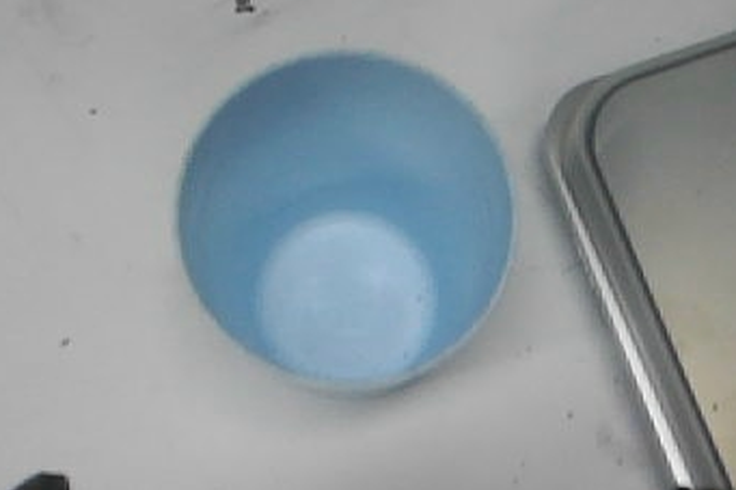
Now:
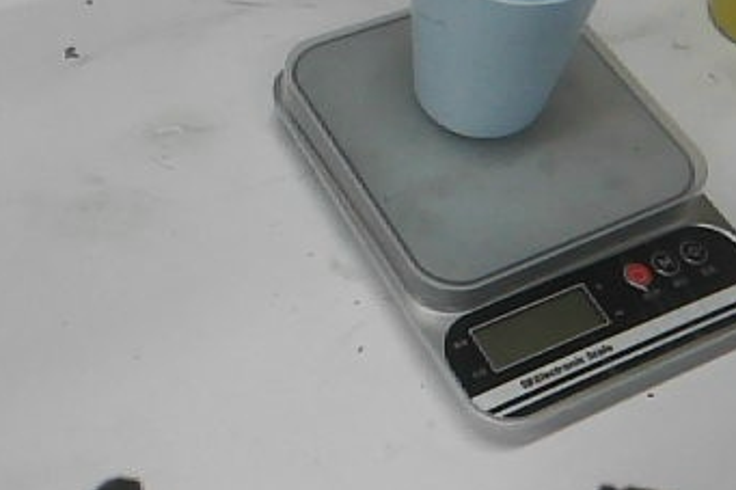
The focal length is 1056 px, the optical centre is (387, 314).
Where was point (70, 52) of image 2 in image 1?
[243, 1]
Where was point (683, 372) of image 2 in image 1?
out of view
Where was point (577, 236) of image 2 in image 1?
out of view
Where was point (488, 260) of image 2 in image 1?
out of view
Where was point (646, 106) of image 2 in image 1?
out of view
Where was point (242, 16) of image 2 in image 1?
out of view
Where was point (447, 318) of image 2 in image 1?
out of view
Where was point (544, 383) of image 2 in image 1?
out of view
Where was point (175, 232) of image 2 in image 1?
[379, 354]
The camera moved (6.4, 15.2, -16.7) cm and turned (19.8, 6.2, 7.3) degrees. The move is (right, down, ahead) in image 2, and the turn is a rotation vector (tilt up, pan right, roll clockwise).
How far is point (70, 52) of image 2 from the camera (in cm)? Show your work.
Same point in image 1: (243, 1)
Lens distortion: small
Corrected for the turn = (243, 1) rotated by (-19.8, -6.2, -7.3) degrees = (116, 399)
Parallax in y = 399 - 52 = 347 px
Pixels from centre = 399 - 314 = 85 px
Depth = (focal length · move down - pixels from centre · move ahead) / parallax = (1056 · 15.2 - 85 · (-16.7)) / 347 = (16051.2 - (-1419.5)) / 347 = 17470.7 / 347 = 50.3 cm
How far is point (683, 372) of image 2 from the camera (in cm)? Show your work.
Same point in image 1: out of view, so can't triangulate
Estimated depth ≈ 43.2 cm
